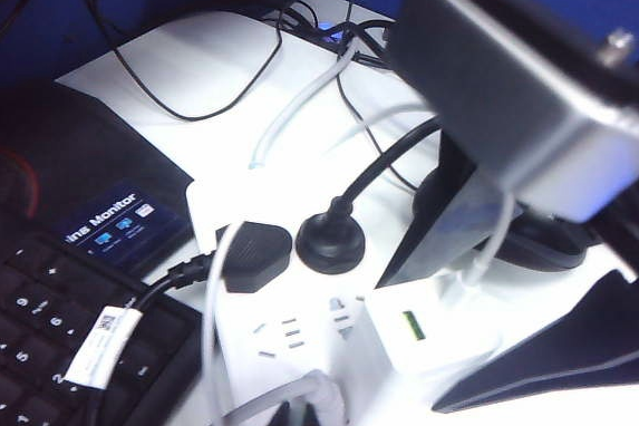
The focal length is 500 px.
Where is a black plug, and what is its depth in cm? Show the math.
Pixel: (330, 238)
Edge pixels: (314, 215), (353, 267)
Apparent size = sqrt((353 - 314)**2 + (267 - 215)**2) = 65 px
Actual size ~ 3.4 cm
Distance from the camera = focal length * actual size / apparent size = 500 * 3.4 / 65 = 26.2 cm
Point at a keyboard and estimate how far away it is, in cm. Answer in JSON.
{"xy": [45, 292], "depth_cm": 24.4}
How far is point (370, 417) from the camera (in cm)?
20.0
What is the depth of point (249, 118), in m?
0.398
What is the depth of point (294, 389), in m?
0.182
